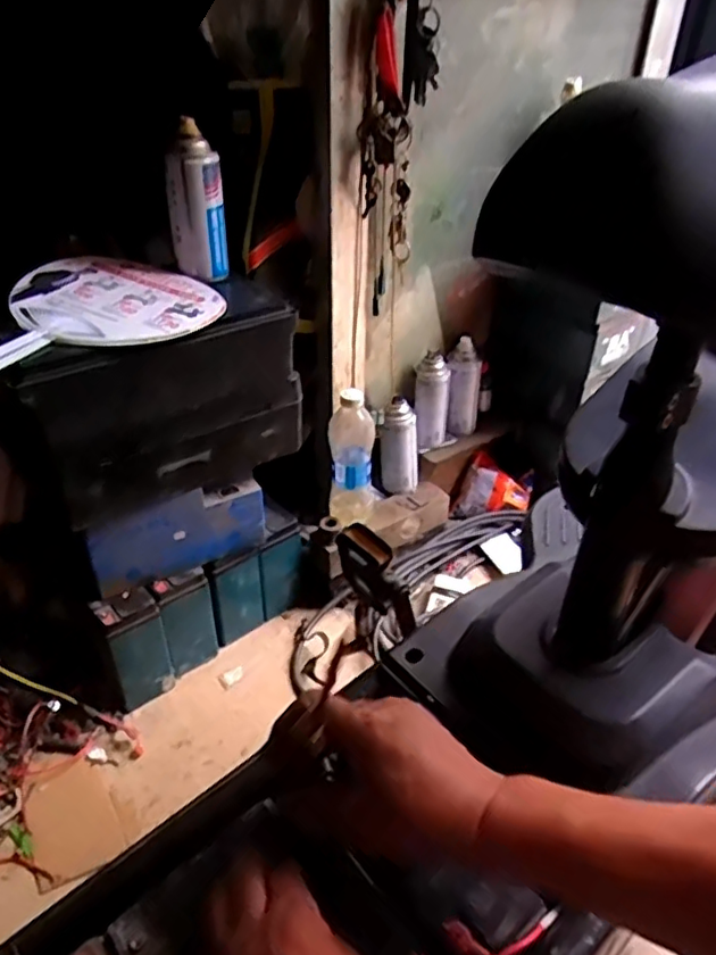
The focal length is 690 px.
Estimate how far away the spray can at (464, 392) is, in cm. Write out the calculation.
Edge pixels: (465, 335), (464, 436)
True size ~ 16.8 cm
Apparent size = sqrt((465 - 464)**2 + (436 - 335)**2) = 101 px
Depth = focal length * true size / apparent size = 690 * 16.8 / 101 = 114.8 cm
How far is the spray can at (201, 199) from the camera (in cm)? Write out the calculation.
Edge pixels: (189, 116), (203, 281)
True size ~ 19.8 cm
Apparent size = sqrt((203 - 189)**2 + (281 - 116)**2) = 166 px
Depth = focal length * true size / apparent size = 690 * 19.8 / 166 = 82.3 cm
